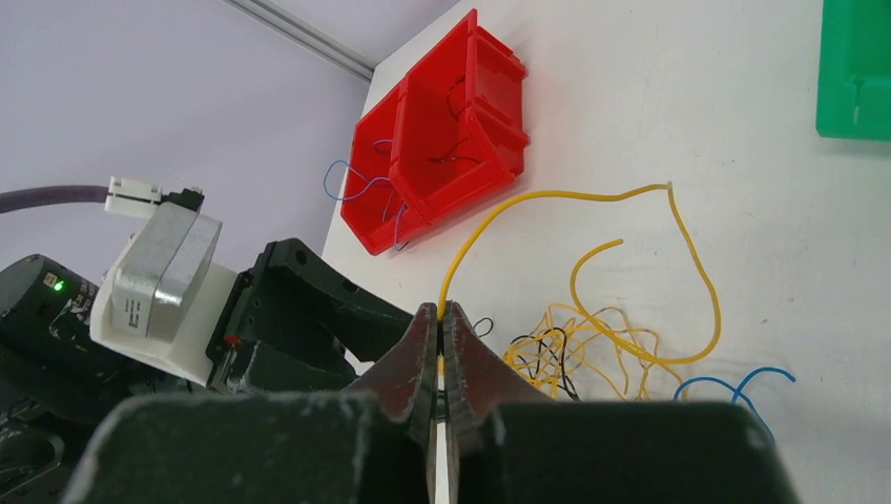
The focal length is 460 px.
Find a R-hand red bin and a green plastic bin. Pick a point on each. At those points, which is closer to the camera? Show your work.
R-hand red bin: pixel (447, 116), depth ≈ 53.5 cm
Green plastic bin: pixel (855, 46), depth ≈ 19.6 cm
Compare the depths: 19.6 < 53.5
Closer: green plastic bin
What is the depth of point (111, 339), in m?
0.163
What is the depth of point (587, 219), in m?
0.356
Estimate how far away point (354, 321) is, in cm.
24.5
